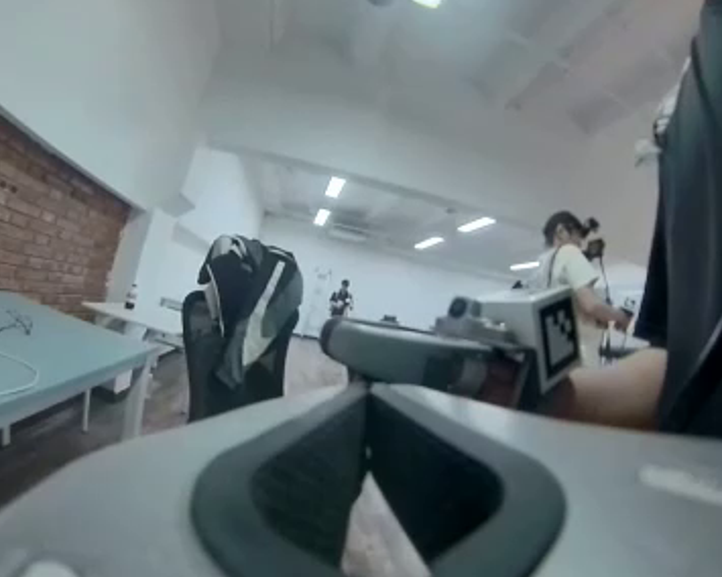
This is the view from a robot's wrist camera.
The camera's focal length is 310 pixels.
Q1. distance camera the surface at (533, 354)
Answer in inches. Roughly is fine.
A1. 7

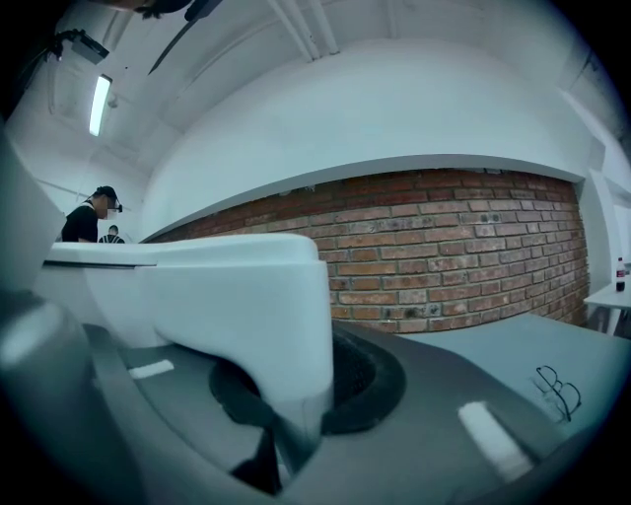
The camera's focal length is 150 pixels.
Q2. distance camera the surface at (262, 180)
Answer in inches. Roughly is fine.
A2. 26

